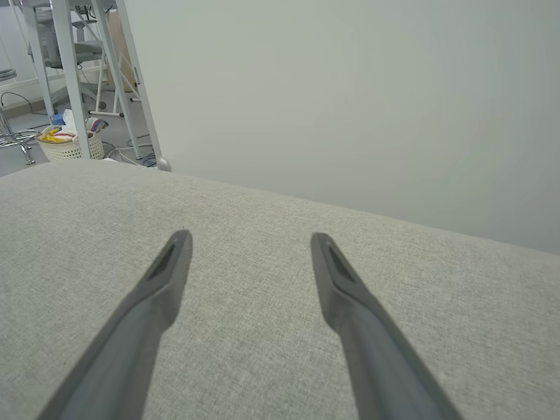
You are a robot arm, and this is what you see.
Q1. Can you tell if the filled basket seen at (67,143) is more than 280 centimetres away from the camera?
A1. No

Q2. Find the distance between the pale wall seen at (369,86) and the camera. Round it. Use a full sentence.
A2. The estimated depth of the pale wall seen at (369,86) from the camera is 44 centimetres.

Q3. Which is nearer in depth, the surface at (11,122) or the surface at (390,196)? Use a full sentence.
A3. Of the two, the surface at (11,122) and the surface at (390,196), the one nearest the camera is the surface at (390,196).

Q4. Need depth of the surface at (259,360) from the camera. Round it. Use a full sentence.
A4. Judging by eye, the surface at (259,360) is 16 centimetres from the camera.

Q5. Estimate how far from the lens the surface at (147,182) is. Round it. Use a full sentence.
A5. Measured from the camera, the surface at (147,182) is 36 centimetres away.

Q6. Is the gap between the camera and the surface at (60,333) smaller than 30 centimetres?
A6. Yes

